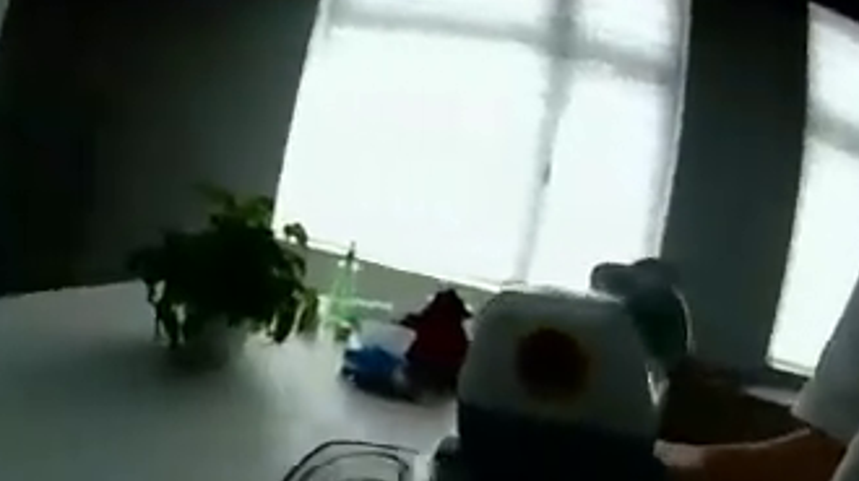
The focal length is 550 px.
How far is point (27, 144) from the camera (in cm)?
292.5
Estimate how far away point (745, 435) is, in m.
1.799
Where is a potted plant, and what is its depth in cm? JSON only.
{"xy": [227, 279], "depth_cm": 102.1}
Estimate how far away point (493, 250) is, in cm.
245.7
